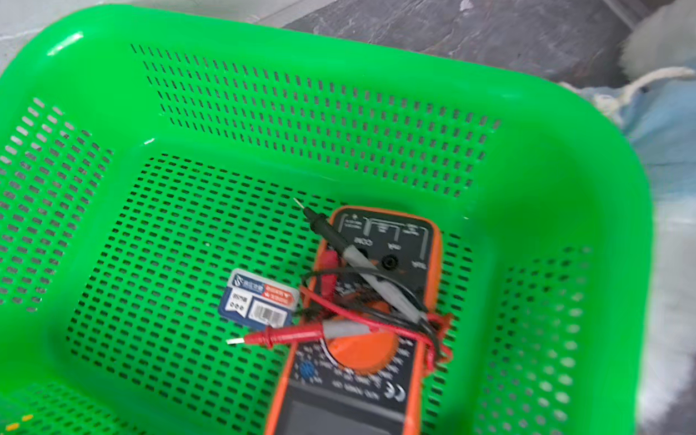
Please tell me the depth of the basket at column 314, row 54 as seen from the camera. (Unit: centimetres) It's about 22 centimetres away.
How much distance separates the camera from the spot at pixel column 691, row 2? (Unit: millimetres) I'd estimate 256 millimetres.
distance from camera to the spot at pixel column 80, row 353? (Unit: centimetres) Around 25 centimetres.
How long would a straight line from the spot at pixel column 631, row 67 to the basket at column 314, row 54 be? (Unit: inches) Looks like 10 inches.
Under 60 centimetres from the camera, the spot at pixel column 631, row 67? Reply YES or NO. YES.
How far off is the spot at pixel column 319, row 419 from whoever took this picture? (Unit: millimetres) 195 millimetres.
